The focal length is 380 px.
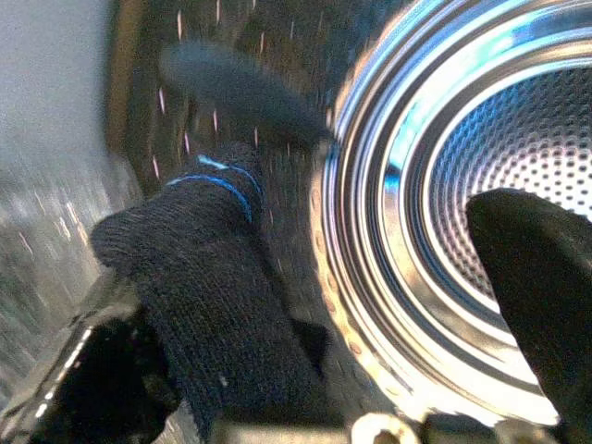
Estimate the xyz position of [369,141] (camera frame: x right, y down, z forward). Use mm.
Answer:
(103, -106, 528)

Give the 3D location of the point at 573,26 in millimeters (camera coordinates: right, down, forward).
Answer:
(322, -221, 434)

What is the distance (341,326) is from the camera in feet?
1.671

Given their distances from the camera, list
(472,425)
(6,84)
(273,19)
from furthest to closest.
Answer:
1. (273,19)
2. (6,84)
3. (472,425)

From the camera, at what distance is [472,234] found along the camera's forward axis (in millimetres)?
96

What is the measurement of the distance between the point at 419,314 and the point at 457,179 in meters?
0.191

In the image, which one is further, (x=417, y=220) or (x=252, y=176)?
(x=417, y=220)

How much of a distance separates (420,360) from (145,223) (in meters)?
0.495

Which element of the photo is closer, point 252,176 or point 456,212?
point 252,176

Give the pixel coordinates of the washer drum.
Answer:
(481, 185)

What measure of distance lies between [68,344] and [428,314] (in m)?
0.515

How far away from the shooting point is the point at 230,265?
0.064 meters

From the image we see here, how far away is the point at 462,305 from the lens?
0.496 m

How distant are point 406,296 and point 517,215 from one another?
18.31 inches

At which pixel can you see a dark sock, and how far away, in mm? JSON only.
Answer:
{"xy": [217, 278], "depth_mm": 61}

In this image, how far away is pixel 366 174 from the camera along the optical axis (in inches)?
20.97

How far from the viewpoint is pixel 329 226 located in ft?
1.755

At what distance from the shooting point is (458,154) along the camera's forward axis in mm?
510

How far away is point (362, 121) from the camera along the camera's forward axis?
523mm
